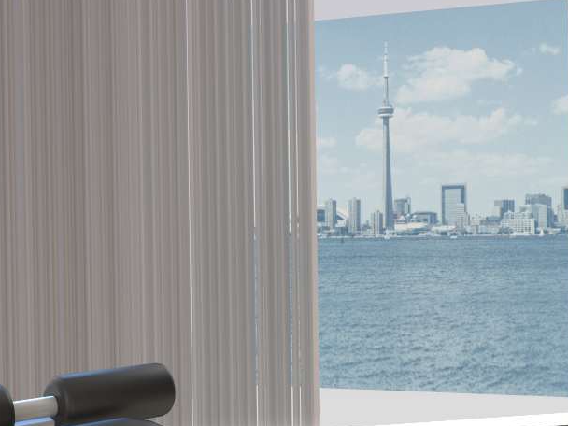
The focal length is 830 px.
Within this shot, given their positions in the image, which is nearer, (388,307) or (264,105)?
(264,105)

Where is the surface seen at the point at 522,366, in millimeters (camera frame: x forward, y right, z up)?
(30419, 8929, -5745)

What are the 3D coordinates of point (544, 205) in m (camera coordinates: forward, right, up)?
(30.35, 9.64, 0.30)

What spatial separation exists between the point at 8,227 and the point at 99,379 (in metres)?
1.46

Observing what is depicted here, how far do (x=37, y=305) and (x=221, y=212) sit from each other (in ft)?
2.05

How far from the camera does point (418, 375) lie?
31651 mm

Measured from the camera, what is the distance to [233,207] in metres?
2.67

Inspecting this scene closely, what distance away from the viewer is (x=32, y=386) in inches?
98.6

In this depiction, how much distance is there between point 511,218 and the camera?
30.7 metres

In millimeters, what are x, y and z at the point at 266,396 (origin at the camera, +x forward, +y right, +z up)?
(2636, -55, -588)

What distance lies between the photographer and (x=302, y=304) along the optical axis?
2.67 m

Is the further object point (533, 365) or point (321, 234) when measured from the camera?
point (321, 234)

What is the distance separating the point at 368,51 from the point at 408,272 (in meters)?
8.78

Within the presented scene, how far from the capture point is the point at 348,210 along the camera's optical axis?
32.8 metres

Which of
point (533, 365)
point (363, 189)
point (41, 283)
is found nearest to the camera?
point (41, 283)

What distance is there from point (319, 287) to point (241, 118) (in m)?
30.6

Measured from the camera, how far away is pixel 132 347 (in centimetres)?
256

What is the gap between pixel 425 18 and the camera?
3203 cm

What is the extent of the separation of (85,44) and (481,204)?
29622 millimetres

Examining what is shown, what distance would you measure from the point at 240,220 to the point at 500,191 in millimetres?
29427

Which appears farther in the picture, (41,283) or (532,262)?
(532,262)

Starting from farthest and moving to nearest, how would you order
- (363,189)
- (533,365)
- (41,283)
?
(363,189), (533,365), (41,283)

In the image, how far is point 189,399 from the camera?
2.62 m
